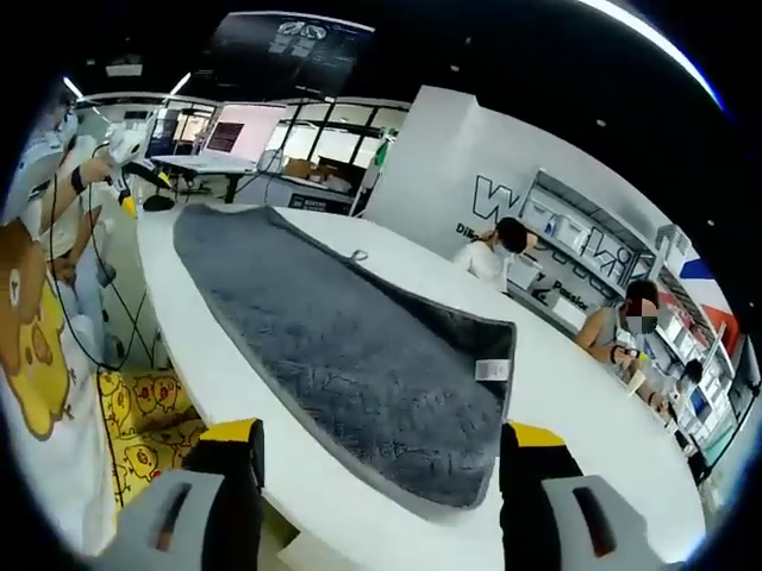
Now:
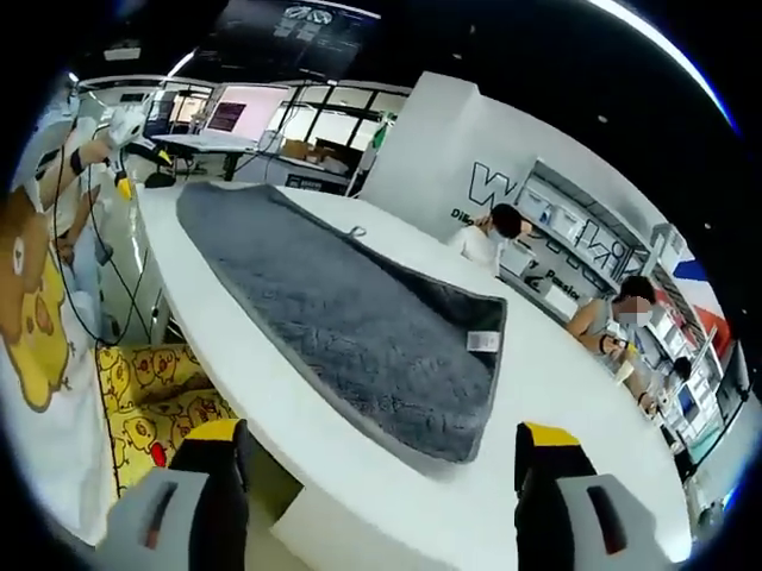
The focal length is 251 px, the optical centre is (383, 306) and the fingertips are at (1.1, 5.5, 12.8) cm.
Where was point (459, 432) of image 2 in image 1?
[466, 473]
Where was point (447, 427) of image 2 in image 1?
[453, 469]
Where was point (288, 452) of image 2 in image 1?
[281, 498]
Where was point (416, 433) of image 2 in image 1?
[419, 479]
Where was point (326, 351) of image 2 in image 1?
[323, 391]
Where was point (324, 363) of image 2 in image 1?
[321, 405]
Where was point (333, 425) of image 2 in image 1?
[331, 472]
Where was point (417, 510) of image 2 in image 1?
[419, 557]
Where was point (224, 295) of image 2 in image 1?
[217, 331]
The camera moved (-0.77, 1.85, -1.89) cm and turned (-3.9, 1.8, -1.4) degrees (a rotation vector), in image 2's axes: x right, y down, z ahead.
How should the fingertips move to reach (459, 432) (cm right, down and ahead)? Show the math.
Same point in image 1: (466, 473)
Lens distortion: too large to triangulate
Estimated depth ~ 21.3 cm
Right of the camera ~ 7.3 cm
Down from the camera ~ 12.2 cm
Offset = (right, down, depth) - fingertips = (7.3, 12.2, 21.3) - (1.1, 5.5, 12.8) = (6.2, 6.7, 8.5) cm
Would the fingertips close on that exact spot? no
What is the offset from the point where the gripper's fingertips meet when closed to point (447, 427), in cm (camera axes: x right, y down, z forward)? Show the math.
Same point in image 1: (453, 469)
Lens distortion: too large to triangulate
Estimated depth ~ 21.1 cm
Right of the camera ~ 6.0 cm
Down from the camera ~ 11.4 cm
Offset = (right, down, depth) - fingertips = (6.0, 11.4, 21.1) - (1.1, 5.5, 12.8) = (4.9, 5.9, 8.3) cm
Would the fingertips close on that exact spot? no
